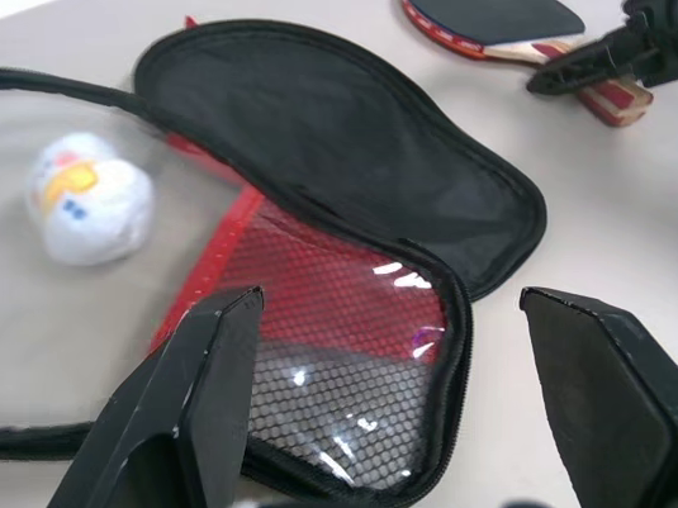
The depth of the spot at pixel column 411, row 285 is 0.212 m.
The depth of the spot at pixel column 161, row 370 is 0.067 m.
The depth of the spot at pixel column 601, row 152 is 0.330 m.
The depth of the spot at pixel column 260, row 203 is 0.222 m.
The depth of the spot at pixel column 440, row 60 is 0.384 m.
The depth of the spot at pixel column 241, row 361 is 0.083 m.
